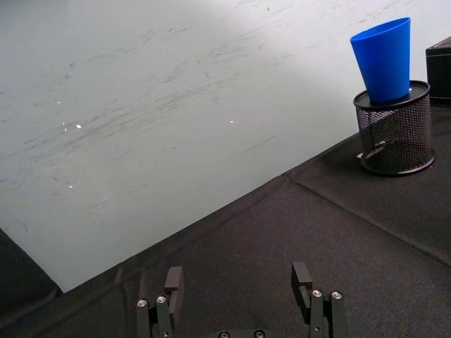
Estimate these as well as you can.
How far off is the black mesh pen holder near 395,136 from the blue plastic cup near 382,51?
102 mm
